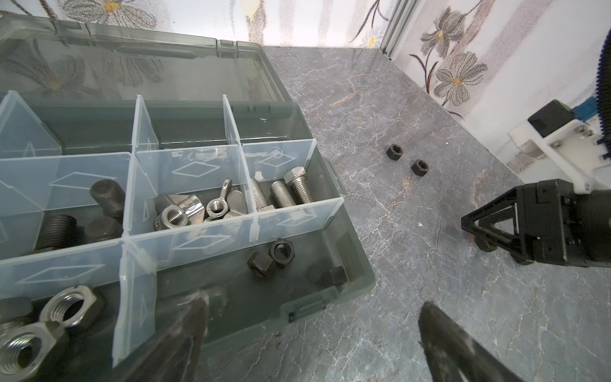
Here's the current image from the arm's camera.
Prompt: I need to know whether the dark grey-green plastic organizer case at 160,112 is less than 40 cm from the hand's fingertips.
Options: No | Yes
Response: Yes

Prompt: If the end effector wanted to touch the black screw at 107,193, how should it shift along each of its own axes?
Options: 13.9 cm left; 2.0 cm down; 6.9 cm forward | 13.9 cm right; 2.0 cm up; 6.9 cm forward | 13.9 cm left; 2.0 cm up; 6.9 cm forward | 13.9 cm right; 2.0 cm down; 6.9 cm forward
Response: 13.9 cm left; 2.0 cm up; 6.9 cm forward

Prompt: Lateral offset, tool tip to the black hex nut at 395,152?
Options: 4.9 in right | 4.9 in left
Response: 4.9 in right

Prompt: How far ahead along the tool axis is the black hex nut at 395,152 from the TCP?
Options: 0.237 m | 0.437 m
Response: 0.237 m

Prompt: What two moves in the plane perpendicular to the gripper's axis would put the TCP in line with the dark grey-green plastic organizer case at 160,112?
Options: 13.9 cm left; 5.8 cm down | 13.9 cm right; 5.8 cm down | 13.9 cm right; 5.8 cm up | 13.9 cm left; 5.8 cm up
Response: 13.9 cm left; 5.8 cm up

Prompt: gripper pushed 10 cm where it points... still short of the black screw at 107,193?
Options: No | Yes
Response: No

